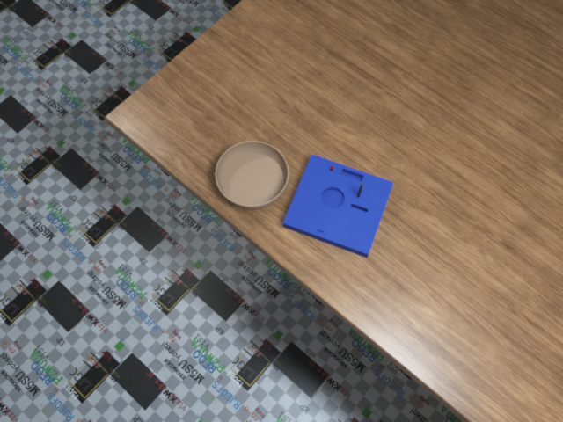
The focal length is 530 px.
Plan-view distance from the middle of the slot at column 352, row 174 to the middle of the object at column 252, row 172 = 183 mm
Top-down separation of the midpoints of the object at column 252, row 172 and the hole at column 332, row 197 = 152 mm
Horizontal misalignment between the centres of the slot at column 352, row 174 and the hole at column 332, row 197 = 60 mm
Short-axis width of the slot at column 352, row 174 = 13 mm
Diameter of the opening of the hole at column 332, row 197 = 43 mm
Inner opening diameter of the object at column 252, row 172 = 129 mm
